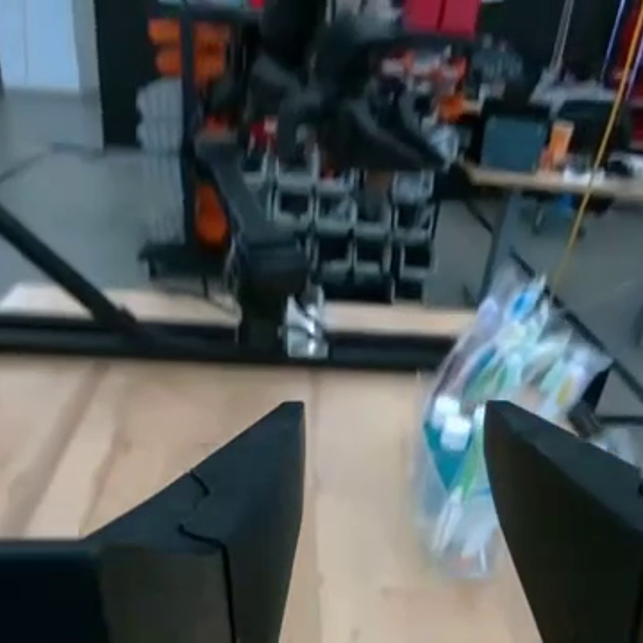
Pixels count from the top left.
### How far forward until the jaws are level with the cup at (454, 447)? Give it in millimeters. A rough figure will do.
320

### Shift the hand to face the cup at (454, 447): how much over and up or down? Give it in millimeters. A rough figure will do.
right 85 / down 208

